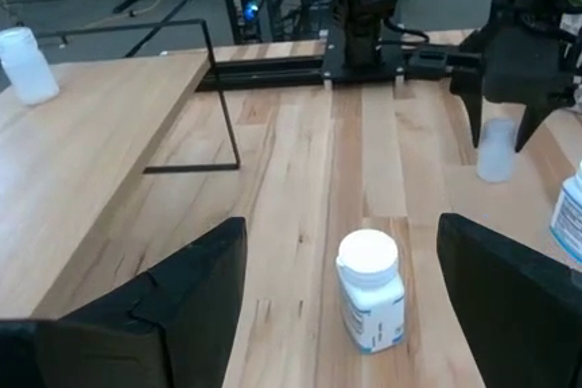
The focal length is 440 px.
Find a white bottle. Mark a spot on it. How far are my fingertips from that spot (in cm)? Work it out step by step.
Where the fingertips would meet: pixel (341, 236), depth ~ 11.0 cm
White bottle: pixel (371, 290), depth ~ 28.8 cm
Forward = object depth - fingertip depth = 28.8 - 11.0 = 17.8 cm
Right of the fingertips ~ 3.7 cm
Down from the fingertips ~ 6.7 cm
Distance = sqrt(forward**2 + right**2 + down**2) = sqrt(17.8**2 + 3.7**2 + 6.7**2) = 19.4 cm
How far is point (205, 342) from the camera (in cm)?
7.6
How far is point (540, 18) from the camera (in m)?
0.344
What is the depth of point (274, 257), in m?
0.406
